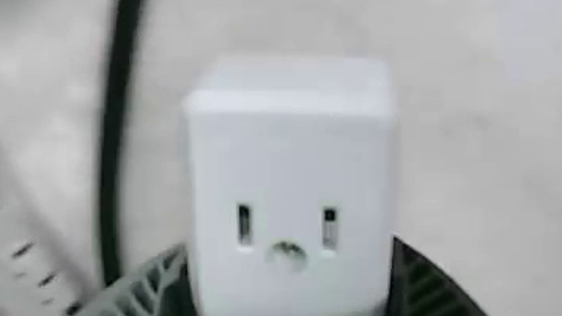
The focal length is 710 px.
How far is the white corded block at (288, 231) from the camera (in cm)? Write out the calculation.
Physical size: about 3.0 cm
Edge pixels: (192, 231), (392, 231)
Apparent size = 392 - 192 = 200 px
Distance = focal length * physical size / apparent size = 710 * 3.0 / 200 = 10.7 cm
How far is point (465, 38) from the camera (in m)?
0.120
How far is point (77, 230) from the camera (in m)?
0.139
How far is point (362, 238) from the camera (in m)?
0.105
